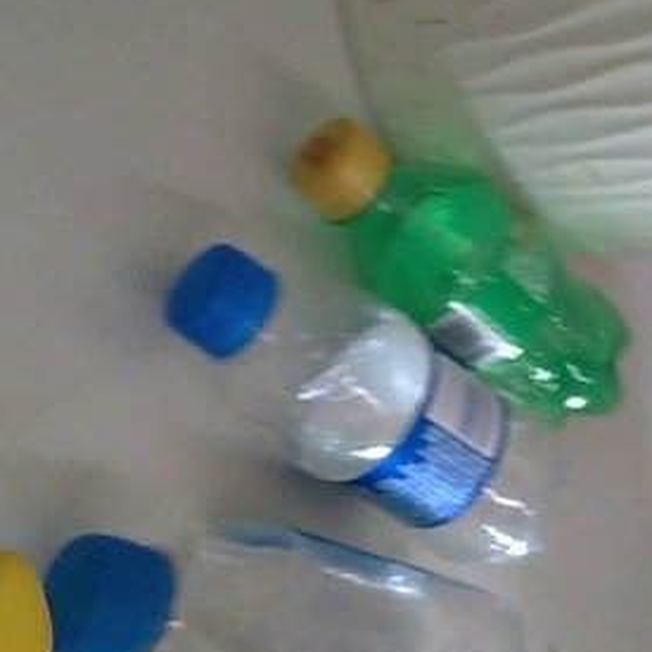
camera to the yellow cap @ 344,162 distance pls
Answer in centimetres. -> 28.9
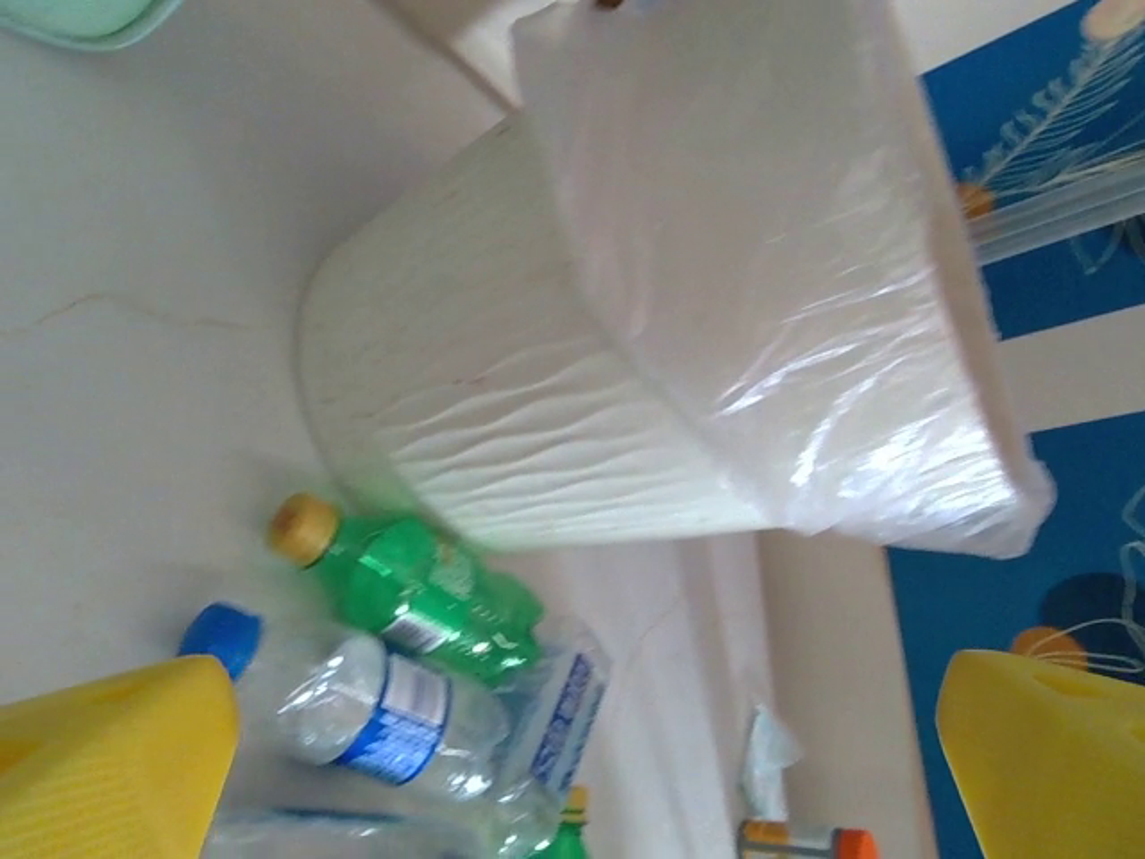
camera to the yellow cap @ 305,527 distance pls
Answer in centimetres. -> 30.5
